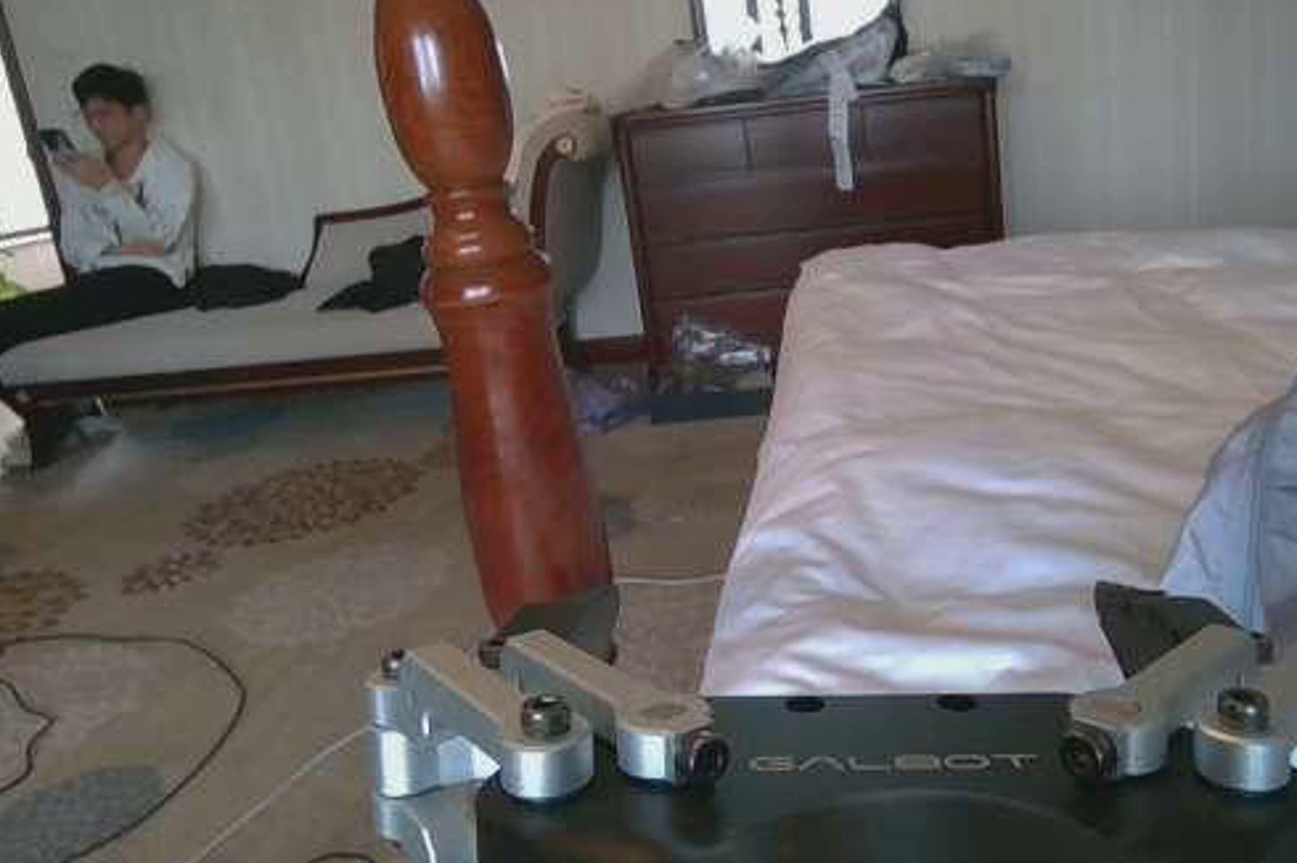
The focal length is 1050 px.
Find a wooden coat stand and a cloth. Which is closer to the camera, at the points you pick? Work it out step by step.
Wooden coat stand: at (530, 509), depth ≈ 73.6 cm
Cloth: at (144, 207), depth ≈ 354.2 cm
Compare the depths: 73.6 < 354.2
Closer to the camera: wooden coat stand
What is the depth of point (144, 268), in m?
3.52
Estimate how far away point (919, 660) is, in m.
0.58
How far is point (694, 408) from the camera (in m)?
3.12
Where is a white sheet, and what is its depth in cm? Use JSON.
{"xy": [1001, 416], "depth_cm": 91.8}
